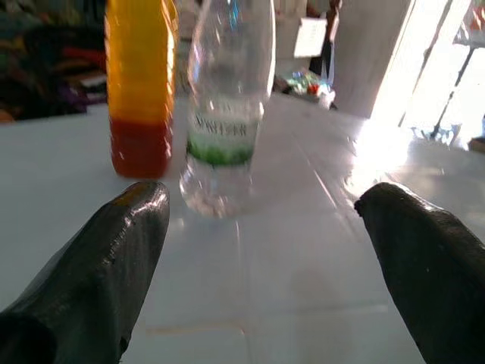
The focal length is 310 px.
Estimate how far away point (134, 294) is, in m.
0.074
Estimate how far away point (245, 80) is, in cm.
22.4
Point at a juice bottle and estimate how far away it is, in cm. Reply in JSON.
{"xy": [140, 30], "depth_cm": 24.7}
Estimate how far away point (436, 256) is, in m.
0.067
